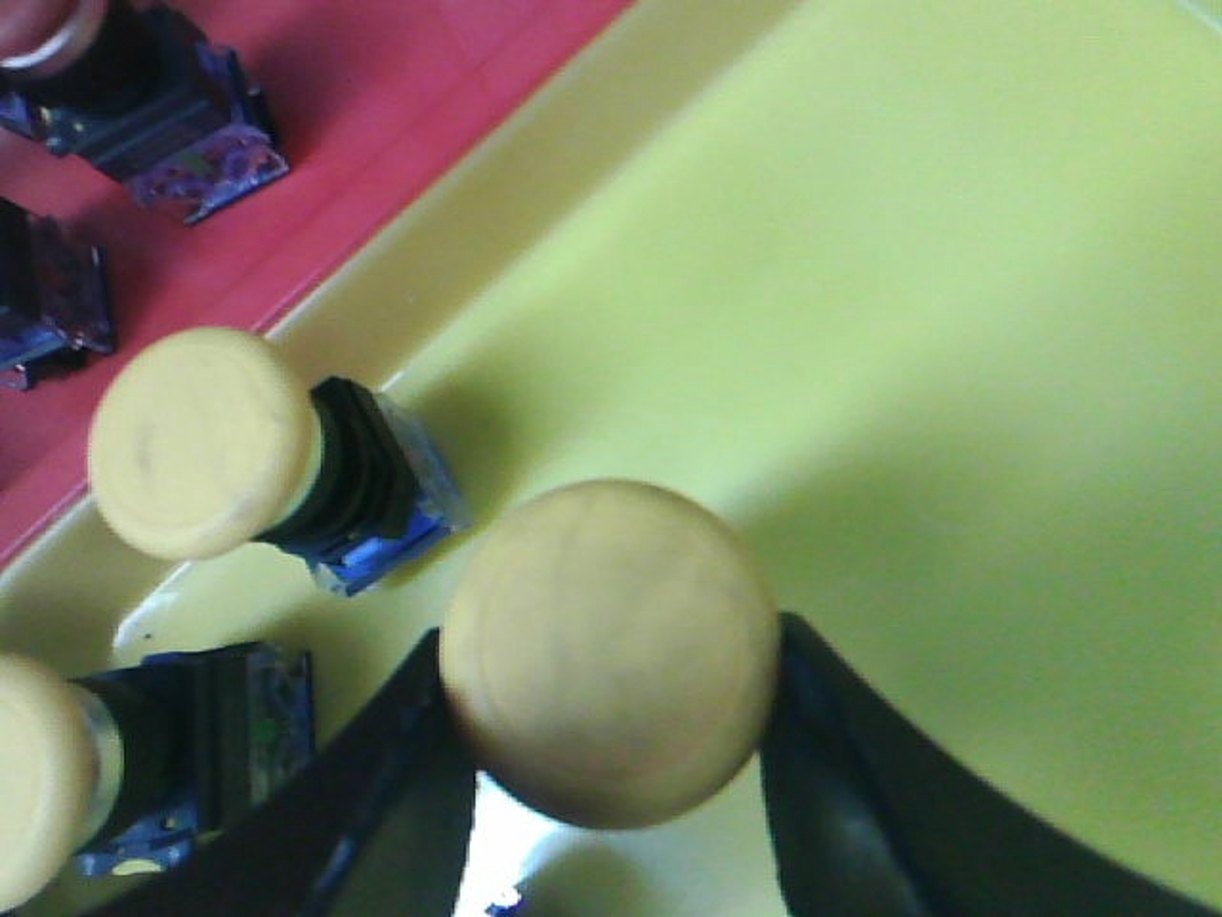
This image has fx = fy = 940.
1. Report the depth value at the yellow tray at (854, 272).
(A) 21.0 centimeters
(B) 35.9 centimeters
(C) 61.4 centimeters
A
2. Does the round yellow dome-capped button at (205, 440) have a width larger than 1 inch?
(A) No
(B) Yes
B
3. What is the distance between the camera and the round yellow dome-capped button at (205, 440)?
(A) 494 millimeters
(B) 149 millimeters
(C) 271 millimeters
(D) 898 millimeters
B
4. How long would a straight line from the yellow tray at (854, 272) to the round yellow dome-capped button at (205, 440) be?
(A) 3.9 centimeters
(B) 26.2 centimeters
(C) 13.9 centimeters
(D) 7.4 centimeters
C
